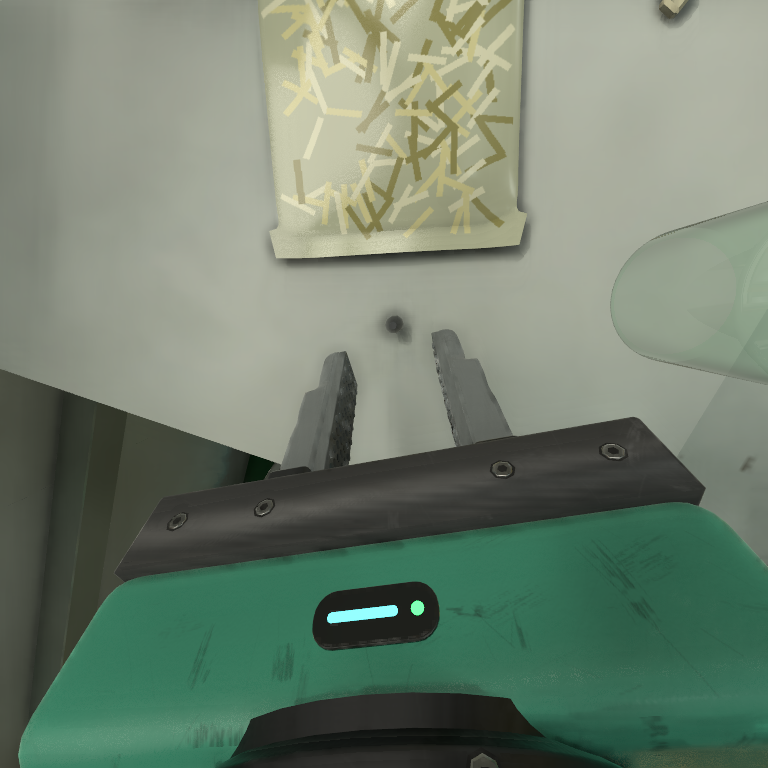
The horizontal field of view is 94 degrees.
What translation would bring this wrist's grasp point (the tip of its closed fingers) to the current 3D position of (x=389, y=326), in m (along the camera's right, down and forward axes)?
(-0.001, -0.019, 0.021)

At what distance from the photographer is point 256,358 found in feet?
0.708

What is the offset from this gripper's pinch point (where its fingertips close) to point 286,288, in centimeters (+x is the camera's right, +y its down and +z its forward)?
(-6.1, -4.4, 4.1)

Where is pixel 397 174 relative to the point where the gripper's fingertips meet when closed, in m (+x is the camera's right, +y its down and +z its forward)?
(0.003, -0.096, 0.017)

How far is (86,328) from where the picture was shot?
0.727ft

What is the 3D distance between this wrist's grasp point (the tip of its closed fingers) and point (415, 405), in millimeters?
56

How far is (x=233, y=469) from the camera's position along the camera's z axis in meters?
0.997

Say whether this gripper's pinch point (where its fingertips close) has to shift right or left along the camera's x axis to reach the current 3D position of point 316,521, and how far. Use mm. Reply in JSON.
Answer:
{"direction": "left", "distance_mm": 17}

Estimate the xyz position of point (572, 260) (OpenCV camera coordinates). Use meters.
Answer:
(0.101, -0.066, 0.189)

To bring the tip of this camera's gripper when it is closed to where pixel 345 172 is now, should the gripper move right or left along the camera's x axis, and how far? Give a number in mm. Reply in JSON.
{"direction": "left", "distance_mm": 24}

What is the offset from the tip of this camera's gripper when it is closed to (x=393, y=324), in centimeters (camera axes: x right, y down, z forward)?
(0.1, -2.0, 2.1)

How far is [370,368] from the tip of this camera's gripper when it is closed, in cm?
4.8

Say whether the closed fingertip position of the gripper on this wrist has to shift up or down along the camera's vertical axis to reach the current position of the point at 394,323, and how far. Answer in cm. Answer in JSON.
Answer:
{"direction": "up", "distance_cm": 2.0}

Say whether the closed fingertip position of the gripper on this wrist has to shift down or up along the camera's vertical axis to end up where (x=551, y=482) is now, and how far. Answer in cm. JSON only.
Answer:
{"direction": "down", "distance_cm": 2.9}

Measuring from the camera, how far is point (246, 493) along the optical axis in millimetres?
81

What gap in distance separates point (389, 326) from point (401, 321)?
12 mm

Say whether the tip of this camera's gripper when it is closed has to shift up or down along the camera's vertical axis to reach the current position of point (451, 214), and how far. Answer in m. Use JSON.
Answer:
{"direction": "up", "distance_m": 0.077}

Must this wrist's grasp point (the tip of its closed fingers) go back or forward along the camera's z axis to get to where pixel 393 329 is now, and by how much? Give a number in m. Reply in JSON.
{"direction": "forward", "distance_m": 0.021}
